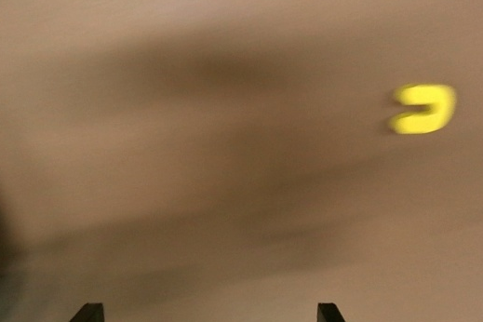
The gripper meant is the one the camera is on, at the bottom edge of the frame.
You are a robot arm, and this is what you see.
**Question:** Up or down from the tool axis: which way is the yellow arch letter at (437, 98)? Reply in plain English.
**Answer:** For pointing at the yellow arch letter at (437, 98), the required vertical shift in the gripper frame is up.

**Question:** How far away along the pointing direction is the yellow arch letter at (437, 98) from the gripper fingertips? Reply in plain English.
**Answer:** The axial distance from the jaws to the yellow arch letter at (437, 98) is 1.8 centimeters.

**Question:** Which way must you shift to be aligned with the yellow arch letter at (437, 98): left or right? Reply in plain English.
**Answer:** With the gripper as reference, the yellow arch letter at (437, 98) sits to the right.

